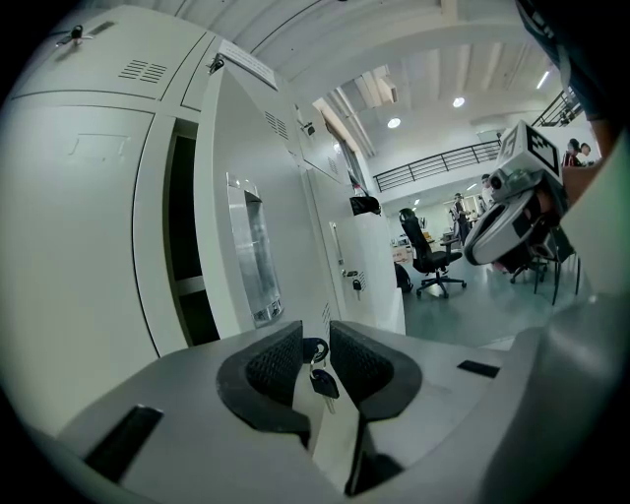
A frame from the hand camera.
What's the depth of pixel (381, 311) in this frame? (in centimetres) Reply in plain English. Pixel (381, 311) sits about 66.0 cm away.
What's the depth of pixel (427, 281) in this frame? (in centimetres) Reply in plain English. Pixel (427, 281) sits about 201.3 cm away.
What's the depth of pixel (417, 227) in this frame? (in centimetres) Reply in plain English. Pixel (417, 227) sits about 182.1 cm away.
What's the depth of pixel (309, 238) in this frame? (in centimetres) Reply in plain English. Pixel (309, 238) sits about 30.7 cm away.
